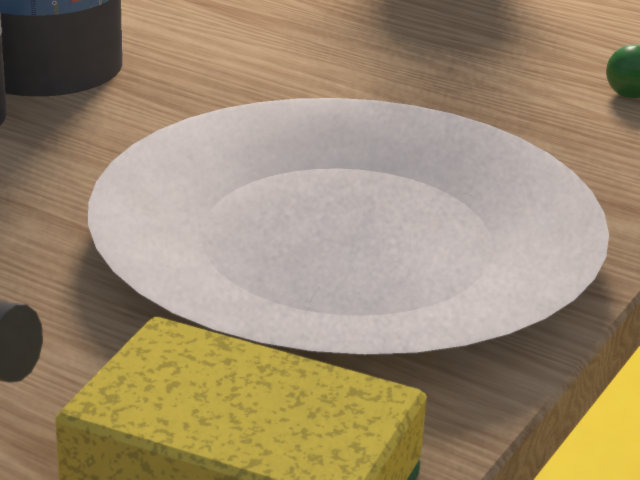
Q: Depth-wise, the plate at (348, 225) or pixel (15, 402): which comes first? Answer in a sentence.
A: That would be pixel (15, 402).
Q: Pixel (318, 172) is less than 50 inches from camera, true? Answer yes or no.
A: yes
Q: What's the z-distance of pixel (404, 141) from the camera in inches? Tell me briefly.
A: 26.2 inches.
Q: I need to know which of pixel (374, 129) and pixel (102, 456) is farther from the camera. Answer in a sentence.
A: Pixel (374, 129) is farther.
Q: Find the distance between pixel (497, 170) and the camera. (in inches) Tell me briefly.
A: Roughly 25.4 inches from the viewpoint.
